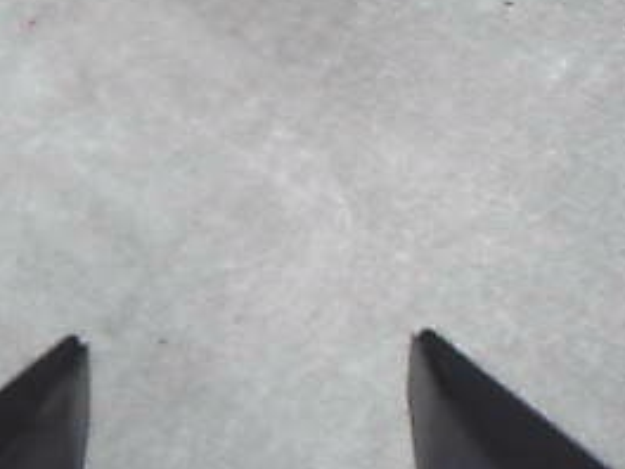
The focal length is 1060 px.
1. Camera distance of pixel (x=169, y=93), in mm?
337
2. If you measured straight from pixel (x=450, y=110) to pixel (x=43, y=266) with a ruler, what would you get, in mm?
135
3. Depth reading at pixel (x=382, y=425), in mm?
297
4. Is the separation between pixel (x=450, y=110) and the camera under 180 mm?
Nope.
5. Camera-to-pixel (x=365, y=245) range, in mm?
309
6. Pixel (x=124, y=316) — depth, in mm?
322
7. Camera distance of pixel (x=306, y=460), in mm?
300
